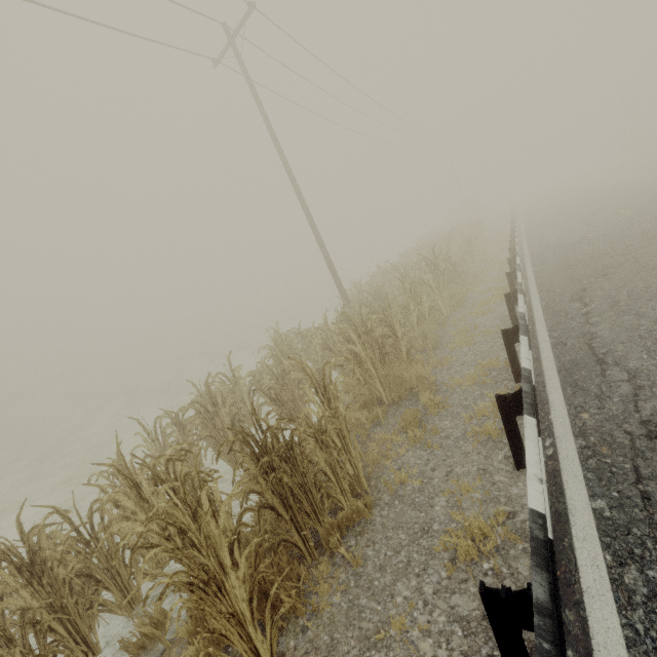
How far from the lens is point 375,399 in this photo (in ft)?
20.0

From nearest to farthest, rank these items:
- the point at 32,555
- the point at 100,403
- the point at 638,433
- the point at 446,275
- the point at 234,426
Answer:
the point at 638,433, the point at 32,555, the point at 234,426, the point at 446,275, the point at 100,403

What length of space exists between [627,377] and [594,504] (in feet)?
6.96

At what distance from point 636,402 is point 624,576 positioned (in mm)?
2126

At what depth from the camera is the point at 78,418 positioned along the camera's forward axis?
67.6ft

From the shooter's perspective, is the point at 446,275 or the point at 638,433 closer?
the point at 638,433

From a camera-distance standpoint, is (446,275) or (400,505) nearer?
(400,505)

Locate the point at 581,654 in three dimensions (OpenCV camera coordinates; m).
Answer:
(1.54, 1.98, 1.99)

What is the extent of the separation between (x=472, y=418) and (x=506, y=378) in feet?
3.90

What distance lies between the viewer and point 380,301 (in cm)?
1148

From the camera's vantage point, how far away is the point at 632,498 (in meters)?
2.68

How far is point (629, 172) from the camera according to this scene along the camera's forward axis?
31.7 m

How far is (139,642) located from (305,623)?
2.07 m

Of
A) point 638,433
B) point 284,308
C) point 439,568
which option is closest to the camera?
point 439,568

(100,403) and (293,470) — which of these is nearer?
(293,470)

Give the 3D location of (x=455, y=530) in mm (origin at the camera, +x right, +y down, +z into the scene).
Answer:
(1237, 1968, 3205)

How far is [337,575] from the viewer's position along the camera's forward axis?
3215 millimetres

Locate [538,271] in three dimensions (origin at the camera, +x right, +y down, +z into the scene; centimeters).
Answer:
(652, -177, 1020)

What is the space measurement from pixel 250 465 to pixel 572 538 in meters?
2.74

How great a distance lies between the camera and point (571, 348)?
17.1ft
